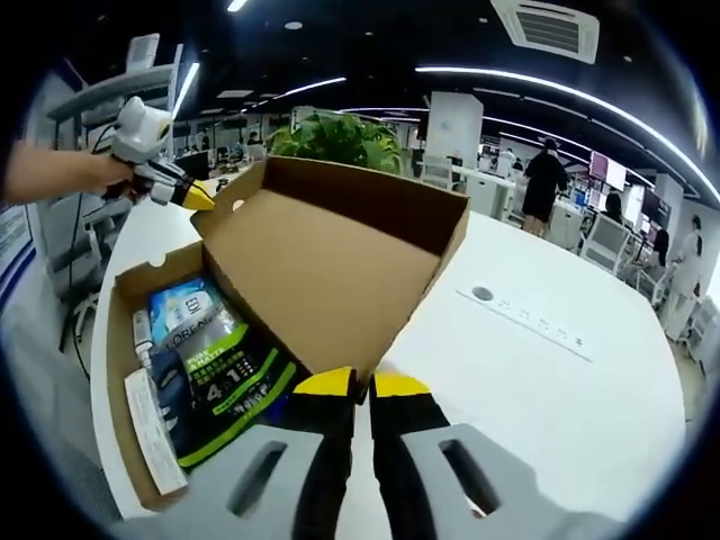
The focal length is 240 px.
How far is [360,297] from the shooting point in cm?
17.3

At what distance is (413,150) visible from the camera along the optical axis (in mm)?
5191

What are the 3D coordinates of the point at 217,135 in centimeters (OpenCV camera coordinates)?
(-389.4, -355.2, 487.4)

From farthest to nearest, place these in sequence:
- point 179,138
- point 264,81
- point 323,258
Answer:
point 179,138 > point 264,81 > point 323,258

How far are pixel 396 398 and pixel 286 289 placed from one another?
14.1 centimetres

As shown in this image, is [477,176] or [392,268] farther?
[477,176]

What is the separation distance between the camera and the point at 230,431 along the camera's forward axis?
11.0cm

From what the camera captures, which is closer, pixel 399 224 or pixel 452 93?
pixel 399 224

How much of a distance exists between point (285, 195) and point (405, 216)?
0.17 meters

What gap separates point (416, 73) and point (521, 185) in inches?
135.83

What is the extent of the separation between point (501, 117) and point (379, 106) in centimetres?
316.1

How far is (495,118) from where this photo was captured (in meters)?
4.36

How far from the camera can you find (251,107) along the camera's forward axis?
4.98 metres

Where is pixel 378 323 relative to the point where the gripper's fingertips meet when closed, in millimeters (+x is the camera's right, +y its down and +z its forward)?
(1, -16, 31)

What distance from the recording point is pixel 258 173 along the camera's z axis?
1.025ft

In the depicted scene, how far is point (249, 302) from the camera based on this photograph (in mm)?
189

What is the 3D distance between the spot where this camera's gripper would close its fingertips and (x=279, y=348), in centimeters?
7.9

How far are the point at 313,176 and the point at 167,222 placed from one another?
685 mm

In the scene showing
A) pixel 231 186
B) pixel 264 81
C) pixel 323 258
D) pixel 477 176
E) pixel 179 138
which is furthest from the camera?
pixel 179 138

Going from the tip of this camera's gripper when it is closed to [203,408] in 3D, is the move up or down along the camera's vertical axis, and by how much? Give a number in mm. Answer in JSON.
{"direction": "down", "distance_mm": 49}

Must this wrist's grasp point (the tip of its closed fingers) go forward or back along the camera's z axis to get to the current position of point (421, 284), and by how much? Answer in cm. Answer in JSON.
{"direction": "forward", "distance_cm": 4.0}

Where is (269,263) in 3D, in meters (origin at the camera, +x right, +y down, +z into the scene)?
(-0.089, -0.002, 0.219)

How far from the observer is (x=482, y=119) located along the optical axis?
175.34 inches

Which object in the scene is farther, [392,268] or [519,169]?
[519,169]

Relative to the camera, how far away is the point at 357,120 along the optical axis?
1.624ft

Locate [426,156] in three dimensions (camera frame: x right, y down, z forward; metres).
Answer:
(0.932, -1.540, 3.011)

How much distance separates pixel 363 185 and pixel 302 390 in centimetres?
19.0
